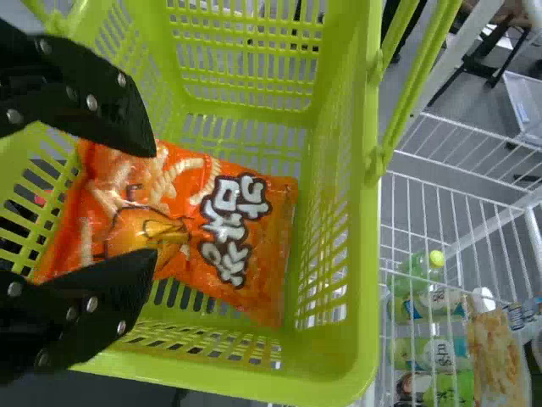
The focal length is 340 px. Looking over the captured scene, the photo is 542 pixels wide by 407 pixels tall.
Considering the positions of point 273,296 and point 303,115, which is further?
point 303,115

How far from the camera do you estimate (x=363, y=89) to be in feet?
0.712

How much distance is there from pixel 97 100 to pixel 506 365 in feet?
1.358

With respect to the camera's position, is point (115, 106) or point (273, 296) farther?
point (273, 296)

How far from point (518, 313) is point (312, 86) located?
13.09 inches

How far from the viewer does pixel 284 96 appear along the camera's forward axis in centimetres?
40.8

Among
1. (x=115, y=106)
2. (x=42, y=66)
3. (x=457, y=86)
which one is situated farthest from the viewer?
(x=457, y=86)

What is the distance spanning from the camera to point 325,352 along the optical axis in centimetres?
20.4

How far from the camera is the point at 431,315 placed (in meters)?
0.579

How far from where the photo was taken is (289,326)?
0.320 metres

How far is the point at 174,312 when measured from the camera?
33.3 centimetres

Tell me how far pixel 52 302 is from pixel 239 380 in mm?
88

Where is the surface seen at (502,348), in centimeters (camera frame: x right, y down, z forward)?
(23.5, 15.1, 34.1)

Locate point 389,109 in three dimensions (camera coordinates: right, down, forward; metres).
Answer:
(0.594, -0.478, 1.730)

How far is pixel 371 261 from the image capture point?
0.172 m

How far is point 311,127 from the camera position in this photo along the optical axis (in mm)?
428

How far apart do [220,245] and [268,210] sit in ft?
0.196
